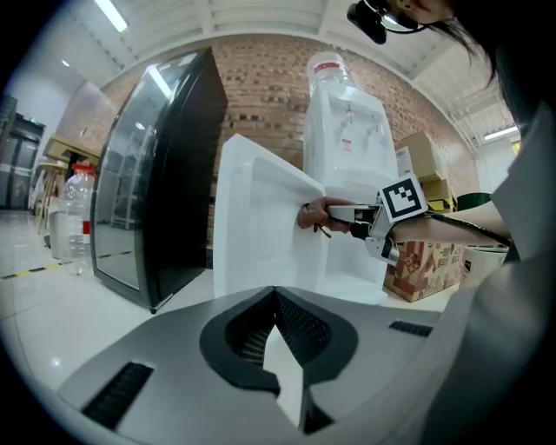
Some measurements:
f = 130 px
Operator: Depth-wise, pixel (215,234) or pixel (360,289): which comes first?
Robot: pixel (215,234)
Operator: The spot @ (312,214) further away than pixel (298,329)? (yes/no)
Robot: Yes
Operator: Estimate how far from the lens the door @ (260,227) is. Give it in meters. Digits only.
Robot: 0.222
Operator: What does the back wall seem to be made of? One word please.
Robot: Brick
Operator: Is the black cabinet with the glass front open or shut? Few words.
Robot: It looks shut
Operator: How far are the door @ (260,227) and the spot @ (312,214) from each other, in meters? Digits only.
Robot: 0.139
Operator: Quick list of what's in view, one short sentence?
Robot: There's a water dispenser with a bottle on top, a black glass-fronted cabinet, some boxes, a plastic bottle, a person's arm and a gripper.
